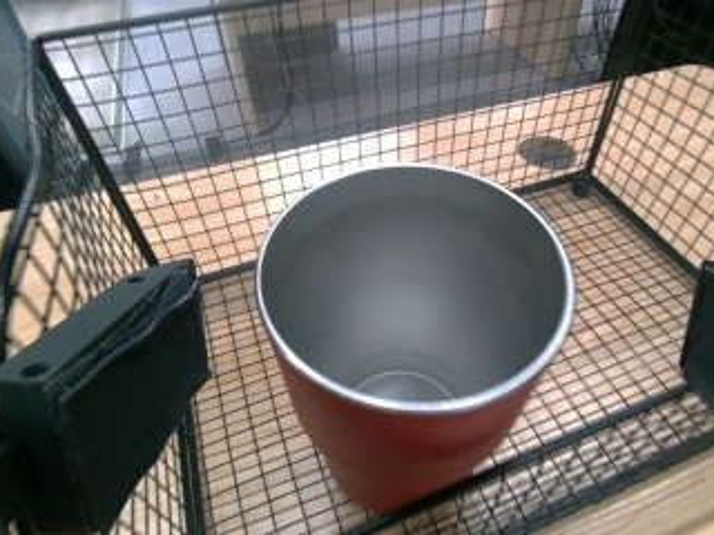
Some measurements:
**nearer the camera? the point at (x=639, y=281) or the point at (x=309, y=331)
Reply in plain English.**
The point at (x=309, y=331), it seems.

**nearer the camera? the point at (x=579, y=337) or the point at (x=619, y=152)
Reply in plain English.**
The point at (x=579, y=337), it seems.

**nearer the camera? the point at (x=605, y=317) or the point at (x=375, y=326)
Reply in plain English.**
The point at (x=375, y=326), it seems.

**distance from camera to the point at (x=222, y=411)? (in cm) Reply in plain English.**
The depth is 26.2 centimetres.

